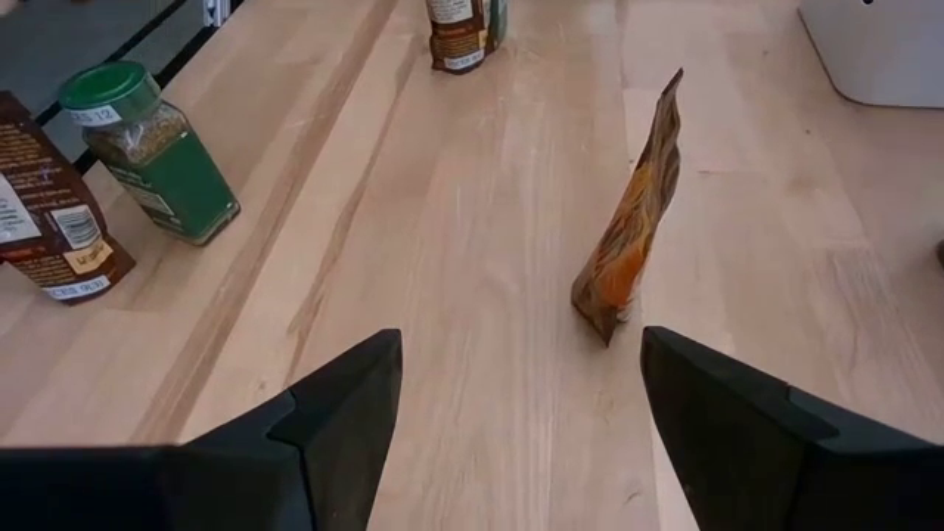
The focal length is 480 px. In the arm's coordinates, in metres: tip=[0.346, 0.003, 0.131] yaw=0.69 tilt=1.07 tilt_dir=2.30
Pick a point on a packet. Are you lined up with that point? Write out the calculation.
Packet: pixel (601, 289)
Going straight down, the gripper lands at: (520, 505)
Gap right in the image ≈ 0.044 m
Gap up in the image ≈ 0.087 m
Image right, in the arm's axes = (cos(yaw), sin(yaw)) = (cos(0.69), sin(0.69)) = (0.771, 0.637)
Image up, in the arm's axes = (-sin(yaw), cos(yaw)) = (-0.637, 0.771)
Move = gap right * image right + gap up * image up = 0.044 * (0.771, 0.637) + 0.087 * (-0.637, 0.771) = (-0.021, 0.095) m
Goal = tip + move = (0.346, 0.003) + (-0.021, 0.095) = (0.325, 0.098) m
Length of the move = sqrt((-0.021)^2 + 0.095^2) = 0.097 m
Lined up (within 0.02 m)? 0.097 >= 0.02, so no
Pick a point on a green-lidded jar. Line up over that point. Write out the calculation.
Green-lidded jar: pixel (139, 134)
Going straight down, the gripper lands at: (520, 505)
Gap right in the image ≈ -0.195 m
Gap up in the image ≈ 0.162 m
Image right, in the arm's axes = (cos(yaw), sin(yaw)) = (cos(0.69), sin(0.69)) = (0.771, 0.637)
Image up, in the arm's axes = (-sin(yaw), cos(yaw)) = (-0.637, 0.771)
Move = gap right * image right + gap up * image up = -0.195 * (0.771, 0.637) + 0.162 * (-0.637, 0.771) = (-0.254, 0.001) m
Goal = tip + move = (0.346, 0.003) + (-0.254, 0.001) = (0.092, 0.004) m
Length of the move = sqrt((-0.254)^2 + 0.001^2) = 0.254 m
Already lined up (within 0.02 m)? 0.254 >= 0.02, so no
